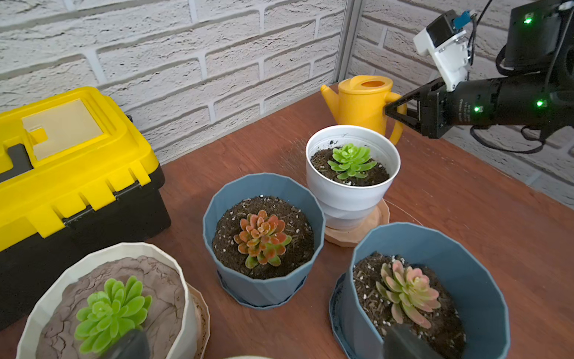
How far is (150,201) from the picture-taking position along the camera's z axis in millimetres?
337

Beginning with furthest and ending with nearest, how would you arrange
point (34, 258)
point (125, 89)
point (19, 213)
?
point (125, 89)
point (34, 258)
point (19, 213)

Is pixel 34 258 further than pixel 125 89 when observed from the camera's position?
No

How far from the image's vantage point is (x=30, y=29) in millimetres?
308

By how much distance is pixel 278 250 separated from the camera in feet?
0.948

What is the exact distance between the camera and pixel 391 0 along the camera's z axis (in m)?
0.631

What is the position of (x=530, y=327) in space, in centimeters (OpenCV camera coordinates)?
(33.1, 19.0, 35.9)

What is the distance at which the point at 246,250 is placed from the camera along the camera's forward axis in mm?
285

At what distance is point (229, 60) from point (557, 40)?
47.6cm

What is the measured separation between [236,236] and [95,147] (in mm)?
185

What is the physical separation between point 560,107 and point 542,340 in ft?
0.923

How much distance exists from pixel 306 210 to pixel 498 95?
0.265m

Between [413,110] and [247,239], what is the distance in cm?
31.5

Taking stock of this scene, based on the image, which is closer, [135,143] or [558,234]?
[135,143]

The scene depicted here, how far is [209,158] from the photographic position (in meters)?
0.534

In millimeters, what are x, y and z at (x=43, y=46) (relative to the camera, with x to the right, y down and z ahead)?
(-330, -169, 324)

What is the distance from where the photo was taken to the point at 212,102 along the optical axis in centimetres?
55.7

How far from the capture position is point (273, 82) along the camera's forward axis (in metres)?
0.652

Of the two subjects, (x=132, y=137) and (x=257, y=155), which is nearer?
(x=132, y=137)

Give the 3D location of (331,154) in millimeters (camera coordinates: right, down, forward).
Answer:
(71, -37, 424)

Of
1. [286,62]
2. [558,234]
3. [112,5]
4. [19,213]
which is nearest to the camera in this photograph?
[19,213]

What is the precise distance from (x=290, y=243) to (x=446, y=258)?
17.4cm

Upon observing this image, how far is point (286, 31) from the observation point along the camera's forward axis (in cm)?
59.8
